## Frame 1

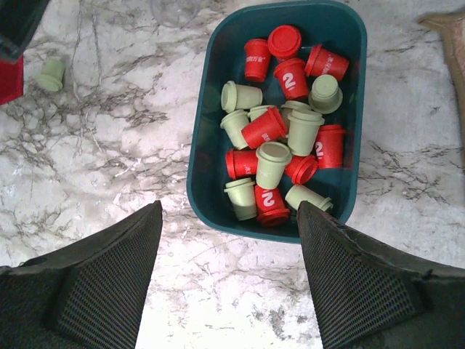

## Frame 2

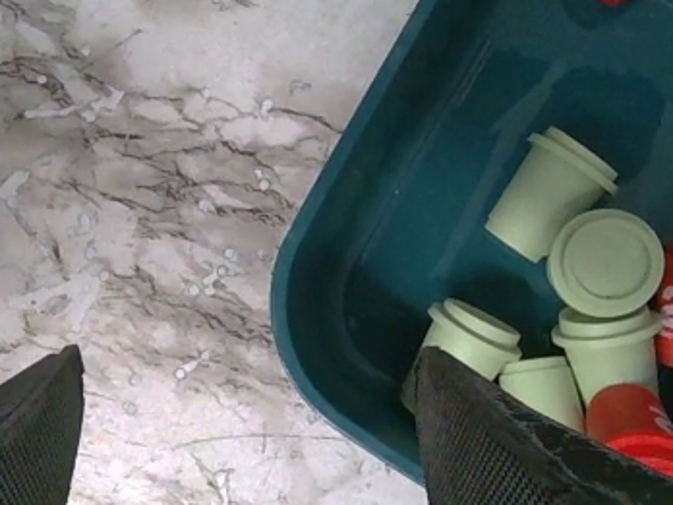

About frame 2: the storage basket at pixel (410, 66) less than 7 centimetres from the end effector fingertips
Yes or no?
No.
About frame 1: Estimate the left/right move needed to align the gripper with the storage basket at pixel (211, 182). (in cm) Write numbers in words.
Left: two centimetres.
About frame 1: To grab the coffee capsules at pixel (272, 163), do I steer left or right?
Right.
